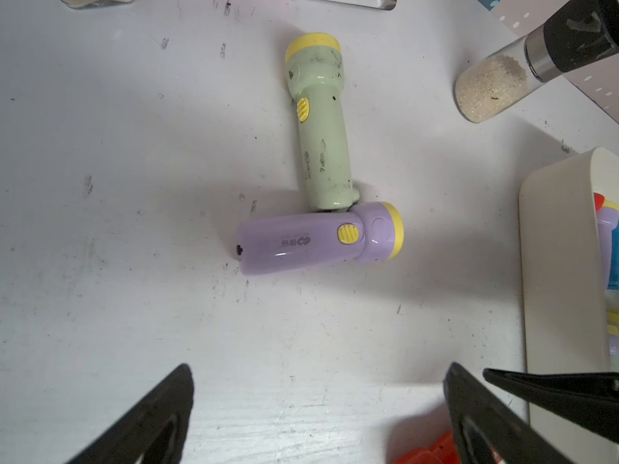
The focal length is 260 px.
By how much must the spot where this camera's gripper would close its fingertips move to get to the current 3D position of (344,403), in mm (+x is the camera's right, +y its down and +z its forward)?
(25, 80, 114)

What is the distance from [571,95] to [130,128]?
68.5cm

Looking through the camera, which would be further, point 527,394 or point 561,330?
point 561,330

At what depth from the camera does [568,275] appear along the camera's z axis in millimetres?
274

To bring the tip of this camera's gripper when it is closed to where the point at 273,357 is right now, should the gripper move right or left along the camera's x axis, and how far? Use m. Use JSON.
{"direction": "left", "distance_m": 0.029}

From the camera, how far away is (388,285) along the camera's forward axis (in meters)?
0.240

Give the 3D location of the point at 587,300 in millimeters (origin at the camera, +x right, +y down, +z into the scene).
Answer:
(282, 65, 256)

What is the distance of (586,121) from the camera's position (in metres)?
0.470

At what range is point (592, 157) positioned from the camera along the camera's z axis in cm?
27.3

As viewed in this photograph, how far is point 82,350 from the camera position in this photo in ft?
0.495

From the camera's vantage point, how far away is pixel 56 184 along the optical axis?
0.154 metres

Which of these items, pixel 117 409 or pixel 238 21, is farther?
pixel 238 21

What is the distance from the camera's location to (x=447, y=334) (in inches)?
10.37

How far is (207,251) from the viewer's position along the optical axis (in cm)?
18.1

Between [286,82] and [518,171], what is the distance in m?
0.342

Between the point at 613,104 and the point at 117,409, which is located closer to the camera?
the point at 117,409

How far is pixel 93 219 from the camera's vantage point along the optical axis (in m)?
0.159

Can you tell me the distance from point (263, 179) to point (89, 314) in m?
0.131

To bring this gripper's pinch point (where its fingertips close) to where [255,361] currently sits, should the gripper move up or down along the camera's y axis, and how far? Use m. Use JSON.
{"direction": "down", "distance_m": 0.037}

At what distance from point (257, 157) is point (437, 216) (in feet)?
0.649

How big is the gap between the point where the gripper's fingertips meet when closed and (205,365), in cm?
11.0

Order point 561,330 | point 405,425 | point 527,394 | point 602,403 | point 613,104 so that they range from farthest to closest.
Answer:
point 613,104
point 561,330
point 405,425
point 527,394
point 602,403

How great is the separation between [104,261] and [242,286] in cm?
8.2

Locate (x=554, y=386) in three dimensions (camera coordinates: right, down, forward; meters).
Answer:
(0.155, 0.092, 0.162)

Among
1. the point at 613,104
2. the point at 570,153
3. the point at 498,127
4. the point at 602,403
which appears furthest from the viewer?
the point at 613,104

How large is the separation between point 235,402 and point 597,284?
1.145ft

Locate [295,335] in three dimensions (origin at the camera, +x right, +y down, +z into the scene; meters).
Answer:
(-0.010, 0.073, 0.200)
